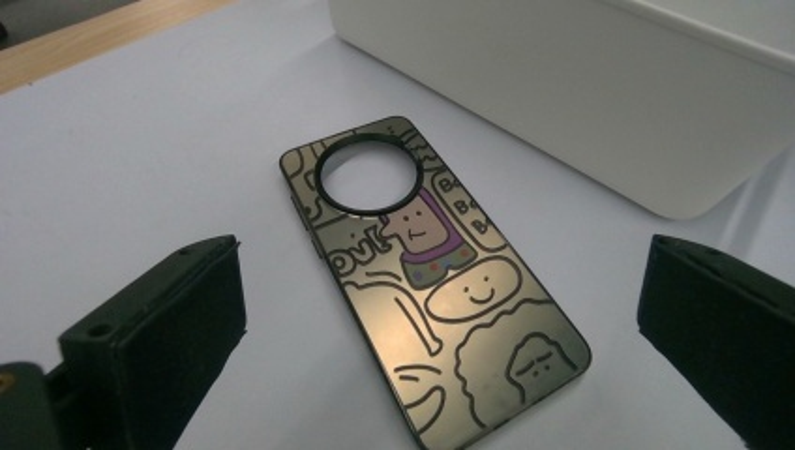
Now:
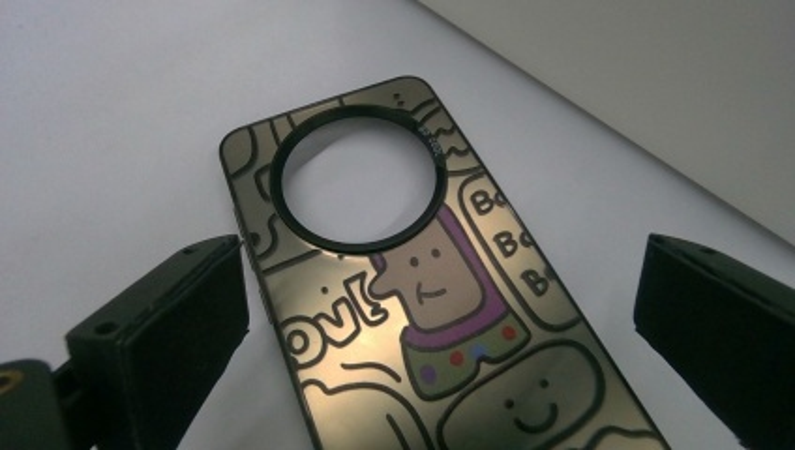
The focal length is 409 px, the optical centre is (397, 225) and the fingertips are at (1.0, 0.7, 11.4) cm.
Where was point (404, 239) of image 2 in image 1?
[399, 206]
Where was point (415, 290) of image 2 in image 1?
[407, 233]
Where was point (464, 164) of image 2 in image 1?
[433, 164]
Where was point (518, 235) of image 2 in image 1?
[468, 202]
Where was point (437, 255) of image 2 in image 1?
[420, 214]
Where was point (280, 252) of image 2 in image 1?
[323, 216]
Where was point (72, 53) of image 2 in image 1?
[170, 112]
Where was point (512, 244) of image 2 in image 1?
[465, 207]
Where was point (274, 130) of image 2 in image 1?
[313, 150]
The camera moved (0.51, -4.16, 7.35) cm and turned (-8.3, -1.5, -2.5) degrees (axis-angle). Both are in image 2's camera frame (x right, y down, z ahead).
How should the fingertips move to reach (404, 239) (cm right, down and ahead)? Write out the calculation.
Match in image 1: (399, 206)
Lens distortion: small
With the camera's turn undone = (399, 206) rotated by (8.3, 1.5, 2.5) degrees = (412, 146)
Shift in y = 146 - 239 = -93 px
Pixels from centre = 146 - 225 = -79 px
Depth = (focal length * move down - pixels from centre * move ahead) / shift = (409 * (-4.16) - (-79) * 7.35) / (-93) = (-1701.44 - (-580.65)) / (-93) = -1120.79 / (-93) = 12.1 cm
Right of the camera = (x - centre x) * depth / focal length = (404 - 397) * 12.1 / 409 = 0.2 cm
Down from the camera = (y - centre y) * depth / focal length = (239 - 225) * 12.1 / 409 = 0.4 cm
From the fingertips = (right, down, depth) - fingertips = (0.2, 0.4, 12.1) - (1.0, 0.7, 11.4) = (-0.8, -0.3, 0.7) cm
Between the fingers? maybe
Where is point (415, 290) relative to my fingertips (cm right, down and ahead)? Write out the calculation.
Match in image 1: (407, 233)
Lens distortion: small
With the camera's turn undone = (407, 233) rotated by (8.3, 1.5, 2.5) degrees = (419, 174)
Shift in y = 174 - 290 = -116 px
Pixels from centre = 174 - 225 = -51 px
Depth = (focal length * move down - pixels from centre * move ahead) / shift = (409 * (-4.16) - (-51) * 7.35) / (-116) = (-1701.44 - (-374.85)) / (-116) = -1326.59 / (-116) = 11.4 cm
Right of the camera = (x - centre x) * depth / focal length = (415 - 397) * 11.4 / 409 = 0.5 cm
Down from the camera = (y - centre y) * depth / focal length = (290 - 225) * 11.4 / 409 = 1.8 cm
From the fingertips = (right, down, depth) - fingertips = (0.5, 1.8, 11.4) - (1.0, 0.7, 11.4) = (-0.5, 1.1, 0.0) cm
Between the fingers? maybe
